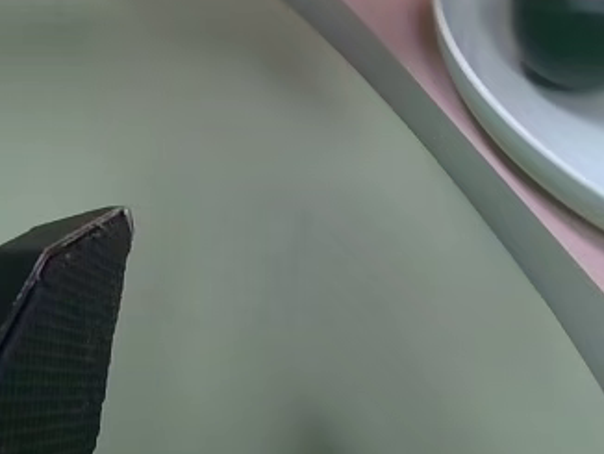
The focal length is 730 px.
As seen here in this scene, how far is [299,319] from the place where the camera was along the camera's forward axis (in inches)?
6.96

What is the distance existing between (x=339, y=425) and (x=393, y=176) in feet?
0.261

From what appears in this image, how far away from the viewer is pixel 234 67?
230mm

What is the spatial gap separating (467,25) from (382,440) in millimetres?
159

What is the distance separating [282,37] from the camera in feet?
0.798

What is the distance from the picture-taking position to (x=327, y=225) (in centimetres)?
19.8

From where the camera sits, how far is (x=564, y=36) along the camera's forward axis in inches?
9.07

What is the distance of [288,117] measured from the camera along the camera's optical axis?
22.1cm

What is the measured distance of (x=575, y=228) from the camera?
21.2cm

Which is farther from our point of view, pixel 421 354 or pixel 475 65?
pixel 475 65

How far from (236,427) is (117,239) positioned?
0.071 m

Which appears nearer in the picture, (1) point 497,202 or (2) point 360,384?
(2) point 360,384

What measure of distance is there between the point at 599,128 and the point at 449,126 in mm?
53

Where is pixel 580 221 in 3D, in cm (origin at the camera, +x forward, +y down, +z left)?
(21.5, -0.2, -8.2)

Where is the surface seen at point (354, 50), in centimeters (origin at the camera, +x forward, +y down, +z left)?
(24.8, -6.1, -1.8)

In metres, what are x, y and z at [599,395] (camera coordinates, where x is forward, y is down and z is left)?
(0.178, 0.041, -0.072)

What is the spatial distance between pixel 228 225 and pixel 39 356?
0.120 meters

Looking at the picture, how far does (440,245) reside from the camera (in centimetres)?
20.0

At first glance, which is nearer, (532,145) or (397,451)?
(397,451)

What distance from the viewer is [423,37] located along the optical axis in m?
0.261

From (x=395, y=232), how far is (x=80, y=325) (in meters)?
0.128
